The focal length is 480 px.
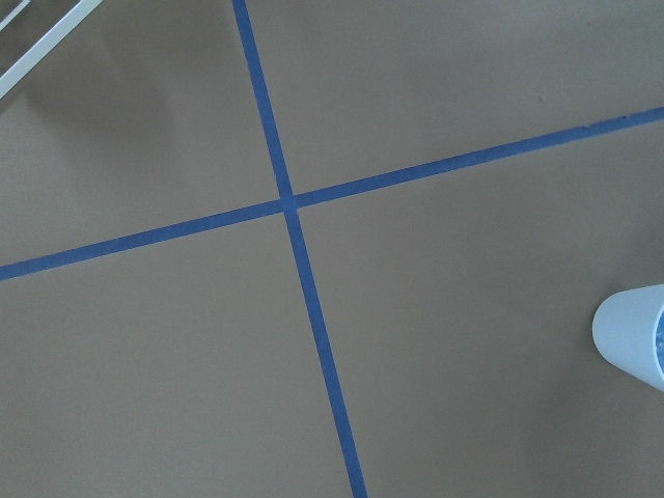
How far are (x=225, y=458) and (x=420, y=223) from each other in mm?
221

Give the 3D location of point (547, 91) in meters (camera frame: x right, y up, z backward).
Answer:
(0.163, 0.122, -0.367)

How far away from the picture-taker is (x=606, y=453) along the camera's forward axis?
35.3cm

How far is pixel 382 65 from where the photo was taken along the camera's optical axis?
36.4cm

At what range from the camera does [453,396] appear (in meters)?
0.352

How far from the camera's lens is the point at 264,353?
350mm

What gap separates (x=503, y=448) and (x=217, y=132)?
1.028ft

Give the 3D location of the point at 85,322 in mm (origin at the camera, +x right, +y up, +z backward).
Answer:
(-178, -51, -348)

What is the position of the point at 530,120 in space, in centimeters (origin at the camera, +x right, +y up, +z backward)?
(15.0, 9.9, -36.5)

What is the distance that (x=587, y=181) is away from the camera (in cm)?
36.3

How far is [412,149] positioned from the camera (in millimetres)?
361

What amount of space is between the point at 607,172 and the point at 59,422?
1.452 feet

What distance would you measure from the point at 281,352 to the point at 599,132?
0.952 feet

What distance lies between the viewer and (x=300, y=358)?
1.150ft

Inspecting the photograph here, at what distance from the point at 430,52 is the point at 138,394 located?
1.090ft

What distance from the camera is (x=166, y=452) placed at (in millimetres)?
345

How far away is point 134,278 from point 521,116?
0.312 m

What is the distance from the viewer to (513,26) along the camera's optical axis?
1.210 ft
